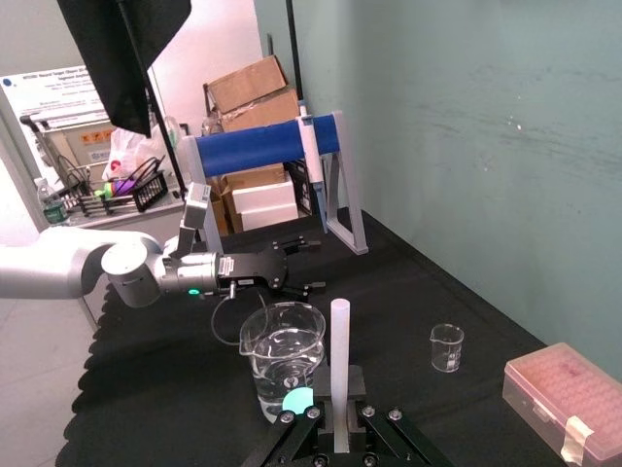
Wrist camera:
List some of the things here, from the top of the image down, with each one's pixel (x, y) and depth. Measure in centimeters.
black umbrella: [117, 41], 109.8 cm
cardboard box: [235, 89], 180.6 cm
cardboard box: [281, 106], 182.0 cm
white plastic bag: [129, 150], 142.8 cm
blue cylinder roll: [220, 154], 65.6 cm
black wire basket: [152, 189], 140.9 cm
white box: [252, 198], 191.9 cm
plastic water bottle: [51, 204], 129.0 cm
cardboard box: [219, 209], 233.0 cm
white box: [261, 217], 193.4 cm
small glass beaker: [446, 340], 50.3 cm
small glass beaker: [283, 344], 44.5 cm
pink plastic box: [574, 406], 37.0 cm

